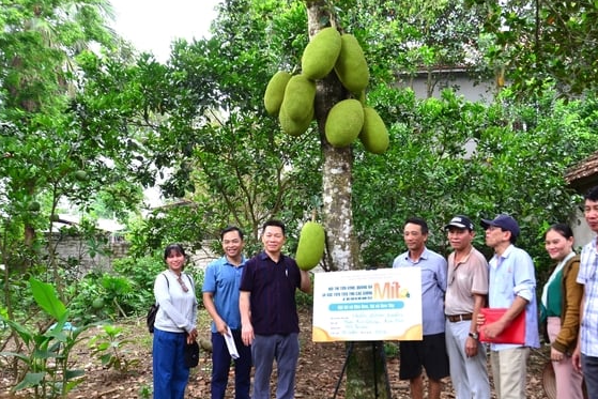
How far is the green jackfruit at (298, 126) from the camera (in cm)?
388.7
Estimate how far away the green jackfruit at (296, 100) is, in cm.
372.3
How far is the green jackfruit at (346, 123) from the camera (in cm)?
377.7
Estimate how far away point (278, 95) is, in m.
4.027
